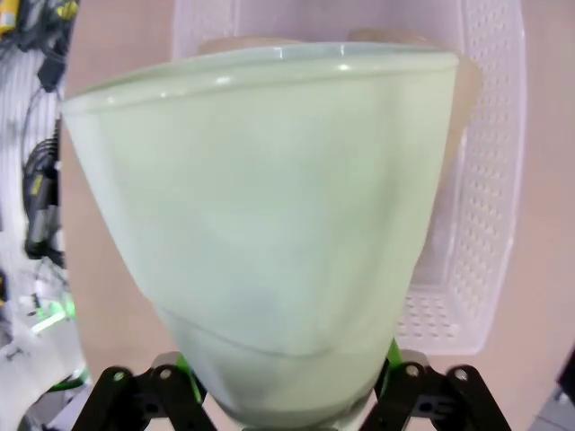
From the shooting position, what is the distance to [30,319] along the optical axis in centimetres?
49.6

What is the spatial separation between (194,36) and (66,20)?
37.4 centimetres

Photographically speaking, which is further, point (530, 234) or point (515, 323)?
point (515, 323)

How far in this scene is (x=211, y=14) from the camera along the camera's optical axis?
0.232 meters

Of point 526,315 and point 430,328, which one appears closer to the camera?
point 430,328

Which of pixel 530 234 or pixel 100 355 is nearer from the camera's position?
pixel 530 234

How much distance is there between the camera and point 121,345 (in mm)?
341

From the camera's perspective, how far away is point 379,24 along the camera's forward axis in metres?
0.212

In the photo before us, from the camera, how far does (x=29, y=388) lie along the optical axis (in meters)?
0.381

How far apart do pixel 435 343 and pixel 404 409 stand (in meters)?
0.134

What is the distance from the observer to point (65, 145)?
0.289 meters

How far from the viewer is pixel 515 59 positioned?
13.5 centimetres

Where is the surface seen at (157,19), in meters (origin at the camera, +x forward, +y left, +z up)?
(0.240, 0.121, 0.192)

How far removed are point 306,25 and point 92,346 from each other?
43.8 cm

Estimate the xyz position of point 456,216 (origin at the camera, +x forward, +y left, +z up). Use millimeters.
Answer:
(239, -135, 9)

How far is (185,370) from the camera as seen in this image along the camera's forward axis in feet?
0.328

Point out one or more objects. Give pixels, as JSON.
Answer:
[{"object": "basket", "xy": [490, 180]}, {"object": "mint cup", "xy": [270, 225]}]

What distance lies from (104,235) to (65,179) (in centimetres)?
8.3
